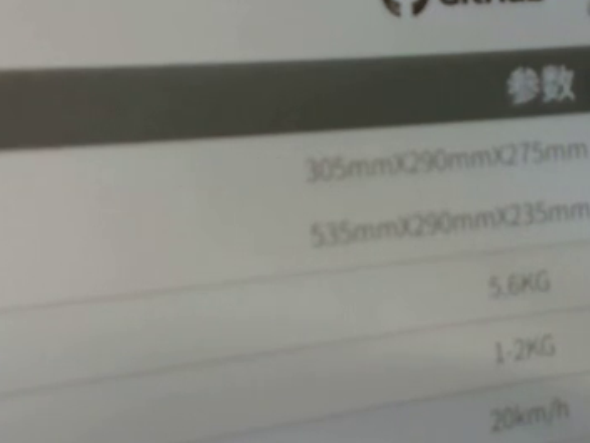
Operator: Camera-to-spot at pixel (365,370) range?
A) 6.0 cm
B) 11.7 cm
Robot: B
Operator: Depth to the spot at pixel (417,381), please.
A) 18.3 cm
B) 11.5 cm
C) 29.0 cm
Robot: B
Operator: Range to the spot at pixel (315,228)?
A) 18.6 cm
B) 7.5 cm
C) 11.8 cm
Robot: C
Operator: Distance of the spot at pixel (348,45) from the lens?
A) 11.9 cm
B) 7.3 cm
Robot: A
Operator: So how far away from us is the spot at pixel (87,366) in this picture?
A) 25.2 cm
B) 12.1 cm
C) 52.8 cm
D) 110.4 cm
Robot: B
